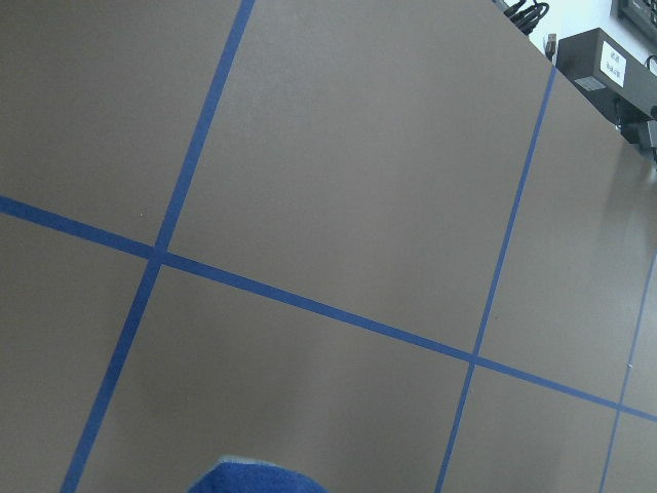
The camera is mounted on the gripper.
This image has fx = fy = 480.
1. What depth does the camera see pixel 542,93 at? In inches, please.
24.6 inches.
2. depth from camera for pixel 155,445
In inches, please.
14.6 inches.
3. At what distance from the camera does pixel 155,383 appear? In inches, please.
14.5 inches.
4. What's the camera's distance to pixel 413,429? In inches, please.
20.8 inches.
